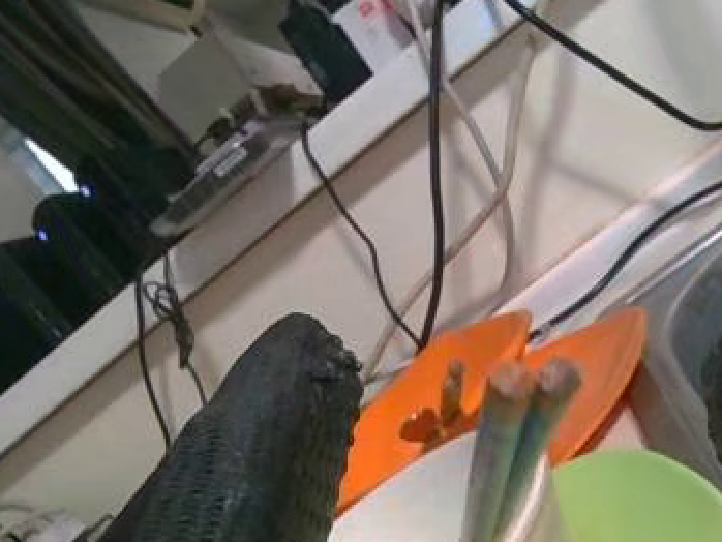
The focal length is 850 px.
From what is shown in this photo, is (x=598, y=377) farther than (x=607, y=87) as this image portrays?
No

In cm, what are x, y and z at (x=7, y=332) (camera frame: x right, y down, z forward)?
(-32.2, 5.9, 80.2)

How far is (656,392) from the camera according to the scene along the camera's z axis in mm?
408

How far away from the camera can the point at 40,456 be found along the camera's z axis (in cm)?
76.5

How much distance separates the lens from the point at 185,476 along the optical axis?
72mm

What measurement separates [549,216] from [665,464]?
14.44 inches

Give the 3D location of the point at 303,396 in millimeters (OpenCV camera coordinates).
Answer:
(-6, 13, 86)

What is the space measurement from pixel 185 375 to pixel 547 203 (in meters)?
0.332

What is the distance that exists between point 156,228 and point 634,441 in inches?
15.00

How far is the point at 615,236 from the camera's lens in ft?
2.063

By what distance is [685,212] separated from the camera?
605mm

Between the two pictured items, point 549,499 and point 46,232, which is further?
point 46,232

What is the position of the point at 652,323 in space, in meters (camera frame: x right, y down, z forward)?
(0.181, 0.034, 0.494)

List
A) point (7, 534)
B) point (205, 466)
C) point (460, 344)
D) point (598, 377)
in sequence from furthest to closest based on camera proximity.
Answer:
point (7, 534) > point (460, 344) > point (598, 377) > point (205, 466)

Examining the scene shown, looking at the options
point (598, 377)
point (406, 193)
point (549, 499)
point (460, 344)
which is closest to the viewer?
point (549, 499)

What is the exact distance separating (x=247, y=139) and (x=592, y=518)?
0.377 meters

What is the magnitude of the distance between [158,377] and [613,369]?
409 mm

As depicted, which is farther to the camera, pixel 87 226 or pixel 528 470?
pixel 87 226

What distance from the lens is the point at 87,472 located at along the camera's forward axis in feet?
2.467

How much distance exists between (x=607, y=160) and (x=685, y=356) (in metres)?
0.223

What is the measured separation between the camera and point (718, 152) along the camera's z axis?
0.599 meters

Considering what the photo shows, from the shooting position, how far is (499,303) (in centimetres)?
66.2

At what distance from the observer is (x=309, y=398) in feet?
0.285
